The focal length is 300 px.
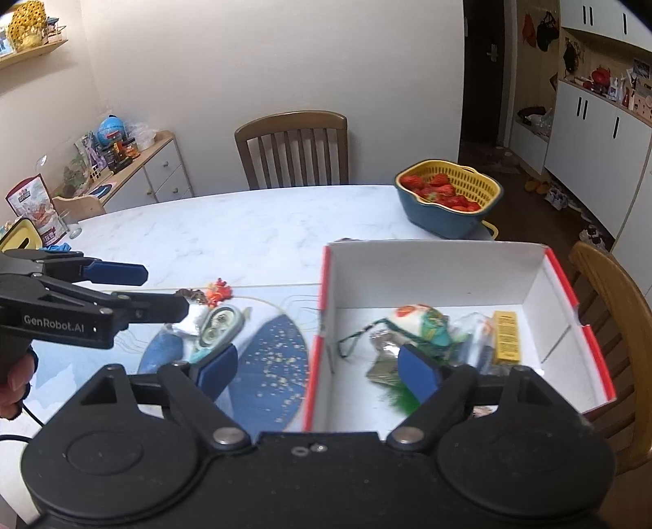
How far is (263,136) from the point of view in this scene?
116.6 centimetres

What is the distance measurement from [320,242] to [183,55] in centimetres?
112.3

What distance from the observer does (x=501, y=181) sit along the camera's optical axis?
2135 millimetres

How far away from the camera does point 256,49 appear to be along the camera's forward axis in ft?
3.096

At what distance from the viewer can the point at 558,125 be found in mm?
1580

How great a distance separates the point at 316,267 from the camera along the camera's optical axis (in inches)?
18.77

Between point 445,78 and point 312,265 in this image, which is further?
point 445,78

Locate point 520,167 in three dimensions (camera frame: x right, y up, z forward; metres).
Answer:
(1.882, 1.031, 2.243)

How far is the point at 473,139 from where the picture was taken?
2577 millimetres

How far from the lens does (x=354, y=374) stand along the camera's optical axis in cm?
33.8

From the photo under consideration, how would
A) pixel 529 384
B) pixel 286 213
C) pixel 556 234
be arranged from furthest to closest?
pixel 556 234 > pixel 286 213 > pixel 529 384

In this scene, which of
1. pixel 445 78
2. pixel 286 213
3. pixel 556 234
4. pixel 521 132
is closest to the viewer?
pixel 286 213

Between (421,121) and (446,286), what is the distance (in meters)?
1.080

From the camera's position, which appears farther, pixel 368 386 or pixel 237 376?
pixel 237 376

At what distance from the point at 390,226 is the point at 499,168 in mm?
2441

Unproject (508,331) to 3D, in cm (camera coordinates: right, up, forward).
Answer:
(22.8, -6.5, 31.1)

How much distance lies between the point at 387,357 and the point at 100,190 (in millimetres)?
1060

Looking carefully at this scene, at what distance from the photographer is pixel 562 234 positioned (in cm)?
159.8

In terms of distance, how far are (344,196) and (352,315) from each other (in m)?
0.313

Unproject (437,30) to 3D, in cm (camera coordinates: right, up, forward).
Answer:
(47.5, 99.2, 84.3)

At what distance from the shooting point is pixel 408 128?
117.5cm

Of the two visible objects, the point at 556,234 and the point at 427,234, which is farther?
the point at 556,234

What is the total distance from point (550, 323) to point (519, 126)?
289.9 centimetres
